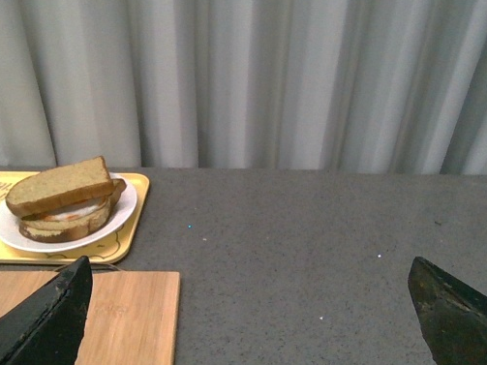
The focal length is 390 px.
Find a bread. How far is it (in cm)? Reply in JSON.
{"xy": [65, 185], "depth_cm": 52.5}
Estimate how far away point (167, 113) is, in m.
0.696
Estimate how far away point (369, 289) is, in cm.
47.0
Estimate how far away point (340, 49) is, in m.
0.626
